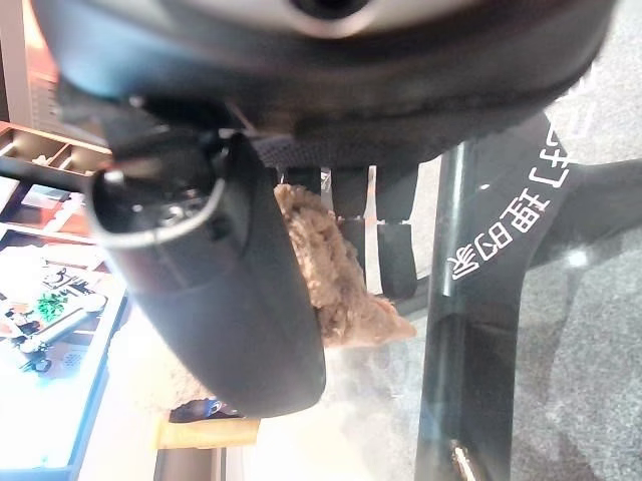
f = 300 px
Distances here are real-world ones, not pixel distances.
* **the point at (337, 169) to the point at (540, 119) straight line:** 19 centimetres.
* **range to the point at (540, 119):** 21 centimetres.
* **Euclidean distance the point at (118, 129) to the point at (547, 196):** 23 centimetres.
